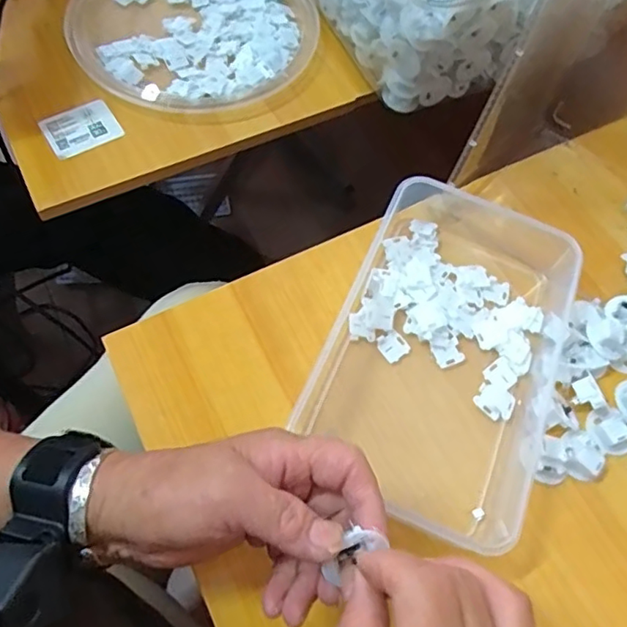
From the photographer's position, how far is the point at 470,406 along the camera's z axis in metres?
0.41

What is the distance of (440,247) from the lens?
462mm

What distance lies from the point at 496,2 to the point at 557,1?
7.1 centimetres

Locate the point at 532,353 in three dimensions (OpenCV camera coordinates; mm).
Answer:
(161, 29, 418)

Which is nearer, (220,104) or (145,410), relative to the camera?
(145,410)

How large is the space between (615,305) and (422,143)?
0.57m

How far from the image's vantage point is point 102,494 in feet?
0.91

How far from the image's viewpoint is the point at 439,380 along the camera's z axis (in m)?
0.41

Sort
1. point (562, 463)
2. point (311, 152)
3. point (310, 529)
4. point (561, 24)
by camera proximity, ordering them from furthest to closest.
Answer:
1. point (311, 152)
2. point (561, 24)
3. point (562, 463)
4. point (310, 529)

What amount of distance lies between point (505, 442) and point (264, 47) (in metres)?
0.41

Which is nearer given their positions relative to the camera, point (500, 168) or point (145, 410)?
point (145, 410)

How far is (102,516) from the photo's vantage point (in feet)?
0.90

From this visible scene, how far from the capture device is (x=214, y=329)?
0.41 m

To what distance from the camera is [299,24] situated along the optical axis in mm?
563

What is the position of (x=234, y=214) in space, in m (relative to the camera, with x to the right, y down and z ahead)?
(-0.141, -0.178, 1.001)

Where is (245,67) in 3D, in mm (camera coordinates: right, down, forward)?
(-65, -232, 516)

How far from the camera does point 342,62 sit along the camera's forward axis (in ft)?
1.87

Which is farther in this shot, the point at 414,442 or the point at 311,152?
the point at 311,152

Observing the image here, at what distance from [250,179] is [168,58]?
420 millimetres

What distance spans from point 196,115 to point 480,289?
288 mm

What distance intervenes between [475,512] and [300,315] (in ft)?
0.58

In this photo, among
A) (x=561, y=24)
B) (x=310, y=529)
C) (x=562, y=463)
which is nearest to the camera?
(x=310, y=529)

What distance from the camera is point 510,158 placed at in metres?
0.51
